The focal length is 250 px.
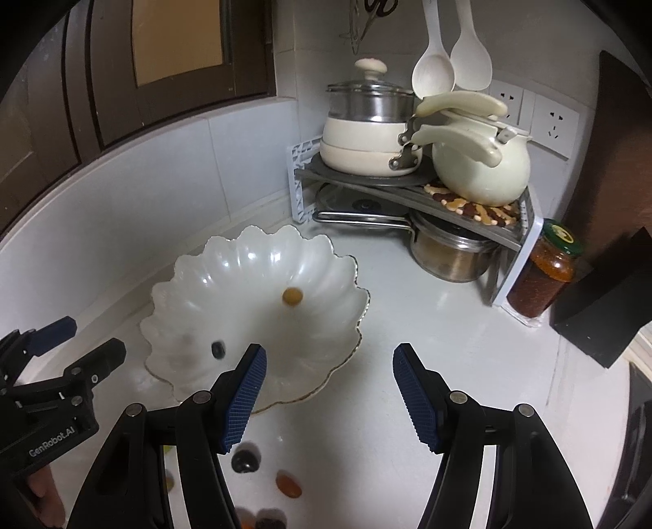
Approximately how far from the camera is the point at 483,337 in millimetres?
300

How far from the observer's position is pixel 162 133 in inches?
10.30

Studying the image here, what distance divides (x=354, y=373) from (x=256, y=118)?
1.402ft

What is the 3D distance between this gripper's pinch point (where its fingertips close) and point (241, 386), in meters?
0.06

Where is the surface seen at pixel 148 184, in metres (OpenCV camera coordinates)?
(-0.269, -0.141, 0.280)

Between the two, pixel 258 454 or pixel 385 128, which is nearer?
pixel 258 454

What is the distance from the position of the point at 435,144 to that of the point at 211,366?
0.43 m

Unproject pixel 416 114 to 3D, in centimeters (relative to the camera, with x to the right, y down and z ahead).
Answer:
(12.1, -23.0, 28.1)

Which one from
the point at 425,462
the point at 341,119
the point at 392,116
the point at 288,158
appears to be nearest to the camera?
the point at 425,462

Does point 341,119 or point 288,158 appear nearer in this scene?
point 341,119

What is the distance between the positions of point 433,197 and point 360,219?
0.413ft

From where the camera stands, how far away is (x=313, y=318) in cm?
32.4

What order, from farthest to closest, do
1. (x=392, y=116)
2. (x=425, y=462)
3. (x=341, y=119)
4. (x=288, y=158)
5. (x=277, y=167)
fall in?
(x=277, y=167) > (x=288, y=158) > (x=341, y=119) > (x=392, y=116) > (x=425, y=462)

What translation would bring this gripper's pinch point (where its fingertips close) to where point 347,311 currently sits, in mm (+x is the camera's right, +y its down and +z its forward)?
(19, 2, 166)

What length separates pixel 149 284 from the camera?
13.55 inches

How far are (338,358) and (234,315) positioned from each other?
169 millimetres

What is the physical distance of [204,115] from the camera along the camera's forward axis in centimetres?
31.3

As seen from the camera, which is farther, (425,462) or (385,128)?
(385,128)

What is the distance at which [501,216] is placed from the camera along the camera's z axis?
0.28m

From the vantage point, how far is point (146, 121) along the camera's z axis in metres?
0.26

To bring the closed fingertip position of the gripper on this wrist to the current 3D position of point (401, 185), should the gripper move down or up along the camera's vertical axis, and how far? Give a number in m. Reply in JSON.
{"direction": "up", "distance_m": 0.171}

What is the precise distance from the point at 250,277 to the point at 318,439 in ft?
0.82

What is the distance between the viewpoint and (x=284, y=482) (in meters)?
0.18

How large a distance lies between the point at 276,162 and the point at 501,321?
0.48 meters

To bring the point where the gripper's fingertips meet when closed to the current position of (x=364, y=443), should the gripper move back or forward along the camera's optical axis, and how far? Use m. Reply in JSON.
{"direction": "forward", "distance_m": 0.088}

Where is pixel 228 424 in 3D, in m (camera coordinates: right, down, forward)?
(-0.031, 0.044, 0.063)

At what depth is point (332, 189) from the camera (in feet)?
1.68
